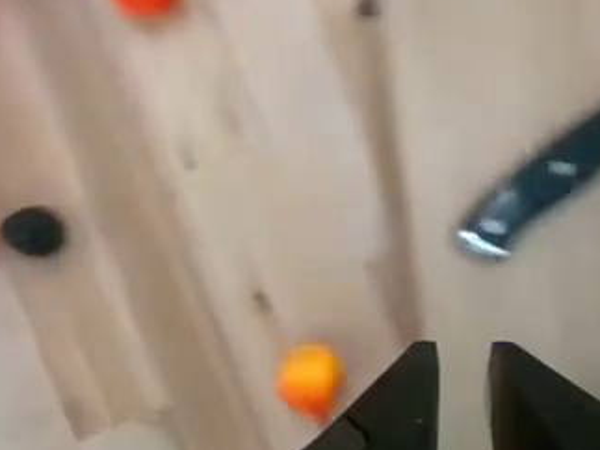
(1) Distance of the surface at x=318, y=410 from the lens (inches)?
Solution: about 10.5 in
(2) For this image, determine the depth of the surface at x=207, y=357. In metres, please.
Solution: about 0.293 m
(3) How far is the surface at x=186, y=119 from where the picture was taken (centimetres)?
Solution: about 30.2 cm
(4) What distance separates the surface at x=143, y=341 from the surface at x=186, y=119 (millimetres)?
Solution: about 106 mm
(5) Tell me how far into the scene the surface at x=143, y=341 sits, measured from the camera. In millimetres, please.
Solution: about 295 mm
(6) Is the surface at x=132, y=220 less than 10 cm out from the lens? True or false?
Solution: false
